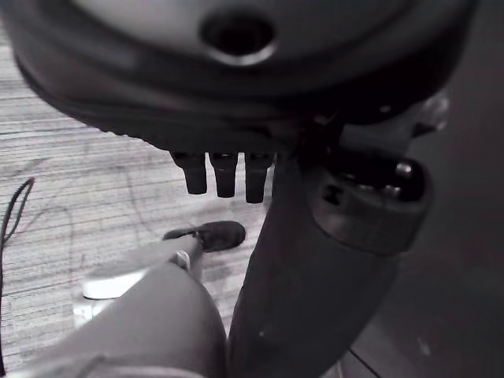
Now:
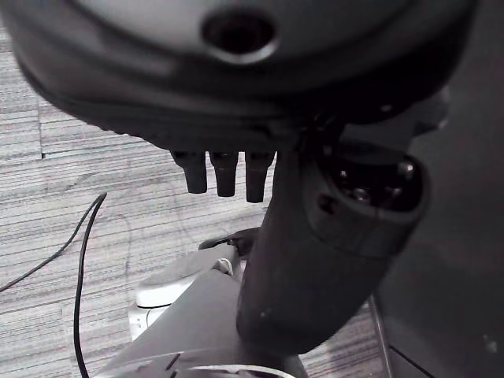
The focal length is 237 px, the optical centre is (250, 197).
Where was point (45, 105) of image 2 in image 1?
hidden
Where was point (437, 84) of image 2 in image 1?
on the gripper
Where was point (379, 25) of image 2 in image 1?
on the gripper
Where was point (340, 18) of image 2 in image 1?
on the gripper
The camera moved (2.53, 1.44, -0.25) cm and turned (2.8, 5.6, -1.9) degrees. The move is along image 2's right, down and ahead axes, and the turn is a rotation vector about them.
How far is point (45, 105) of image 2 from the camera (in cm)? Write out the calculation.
In image 1: hidden, so can't triangulate
Depth ≈ 16.6 cm
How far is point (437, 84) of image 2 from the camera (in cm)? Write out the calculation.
In image 1: it moves with the camera, so can't triangulate
Depth ≈ 5.7 cm
